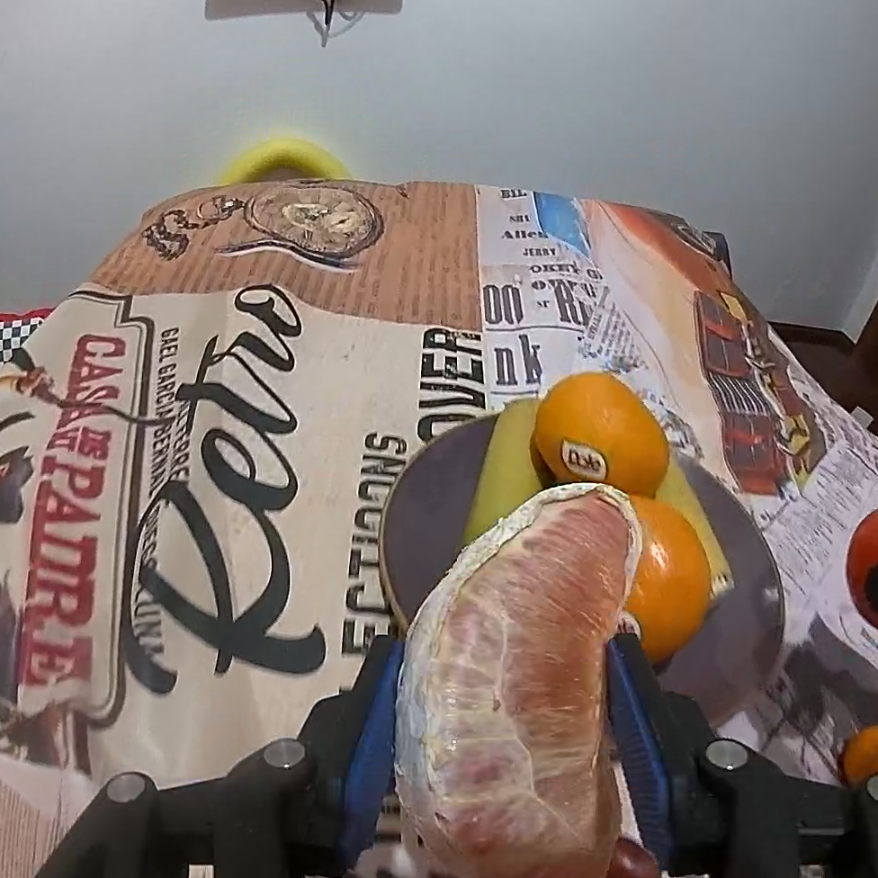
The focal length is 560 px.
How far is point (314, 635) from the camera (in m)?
0.21
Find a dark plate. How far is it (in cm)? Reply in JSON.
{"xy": [730, 657], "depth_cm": 23.0}
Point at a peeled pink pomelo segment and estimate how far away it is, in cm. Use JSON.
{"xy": [505, 774], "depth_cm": 8.8}
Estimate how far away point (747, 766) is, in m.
0.07
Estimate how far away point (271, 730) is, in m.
0.18
